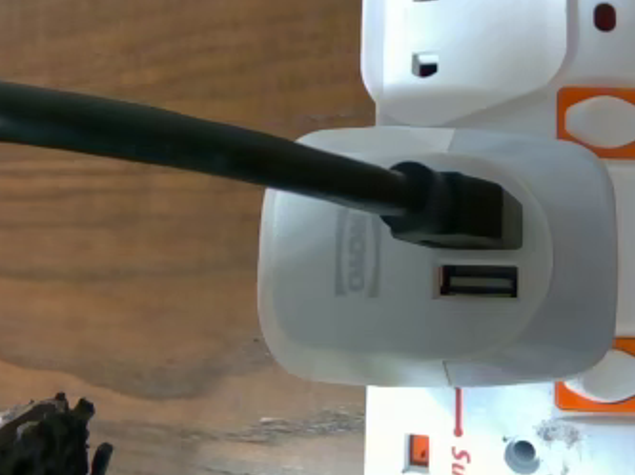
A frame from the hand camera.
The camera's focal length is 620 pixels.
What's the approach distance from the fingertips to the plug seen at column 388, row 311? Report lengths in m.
0.021 m.
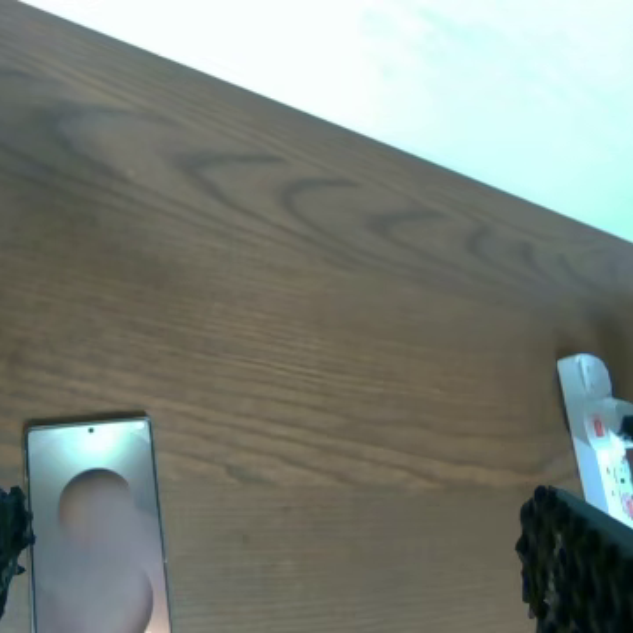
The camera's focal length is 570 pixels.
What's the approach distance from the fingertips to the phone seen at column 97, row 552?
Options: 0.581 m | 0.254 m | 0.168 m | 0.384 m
0.168 m
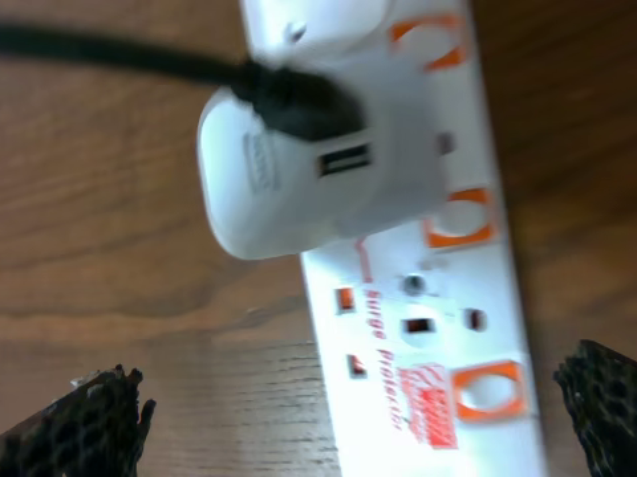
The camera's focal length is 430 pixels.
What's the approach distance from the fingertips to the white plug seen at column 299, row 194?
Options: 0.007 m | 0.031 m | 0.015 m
0.031 m
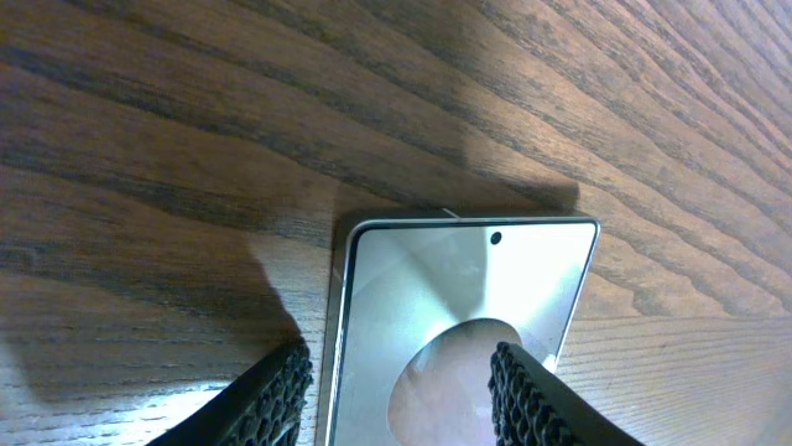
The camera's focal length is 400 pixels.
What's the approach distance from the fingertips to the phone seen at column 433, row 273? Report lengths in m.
0.011 m.
